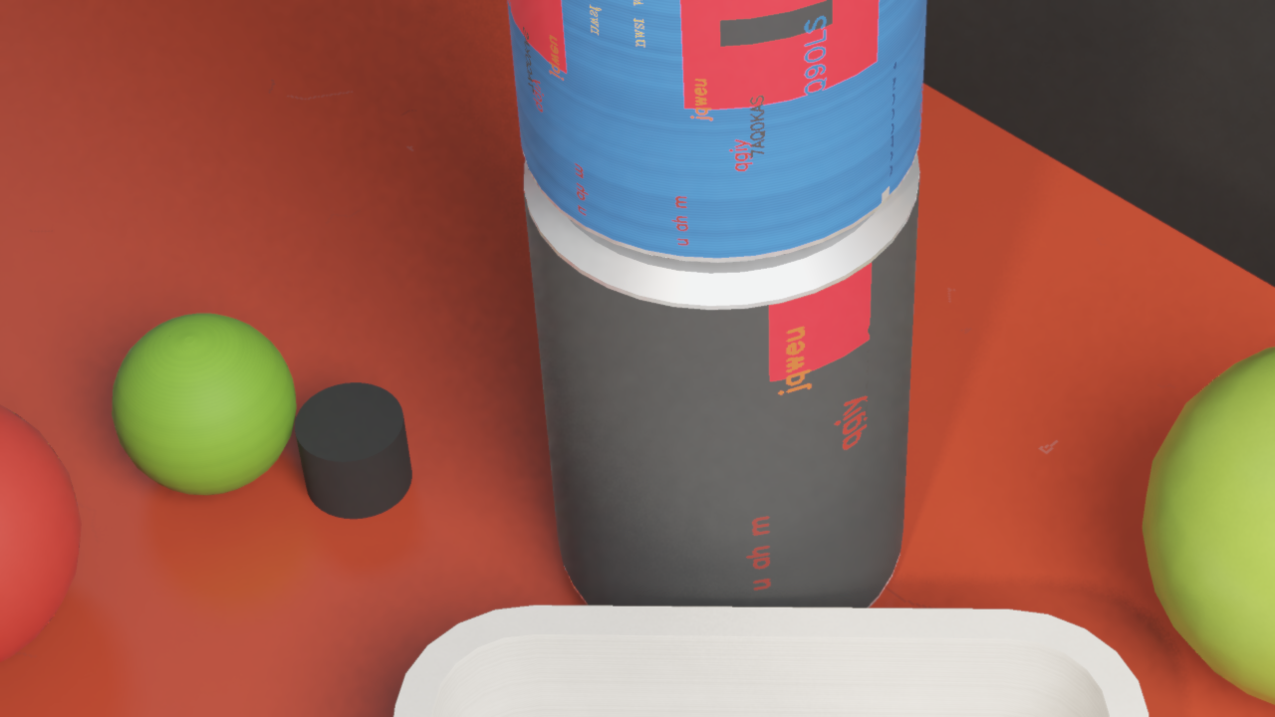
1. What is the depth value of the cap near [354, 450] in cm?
55.9 centimeters
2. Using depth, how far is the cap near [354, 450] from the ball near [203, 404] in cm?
3.4 centimeters
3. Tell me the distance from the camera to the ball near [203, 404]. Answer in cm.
55.0 centimeters
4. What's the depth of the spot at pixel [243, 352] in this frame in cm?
55.7 centimeters
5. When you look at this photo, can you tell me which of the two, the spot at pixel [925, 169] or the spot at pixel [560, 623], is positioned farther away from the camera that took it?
the spot at pixel [925, 169]
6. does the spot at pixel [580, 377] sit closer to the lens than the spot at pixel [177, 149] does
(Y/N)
Y
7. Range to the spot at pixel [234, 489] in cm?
56.8 centimeters
